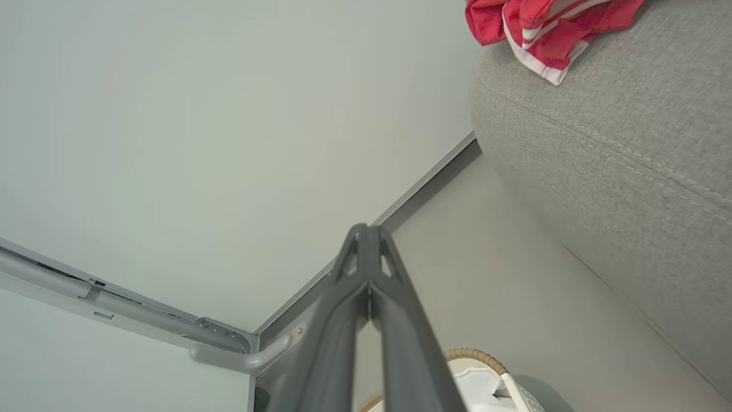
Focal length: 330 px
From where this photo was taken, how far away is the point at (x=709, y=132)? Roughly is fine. Approximately 16 centimetres
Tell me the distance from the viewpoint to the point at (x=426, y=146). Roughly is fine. Approximately 71 centimetres
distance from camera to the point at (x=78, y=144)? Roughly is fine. Approximately 56 centimetres
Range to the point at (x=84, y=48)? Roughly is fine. Approximately 49 centimetres
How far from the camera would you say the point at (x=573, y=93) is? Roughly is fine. Approximately 24 centimetres
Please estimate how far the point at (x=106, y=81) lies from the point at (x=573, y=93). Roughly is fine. Approximately 67 centimetres
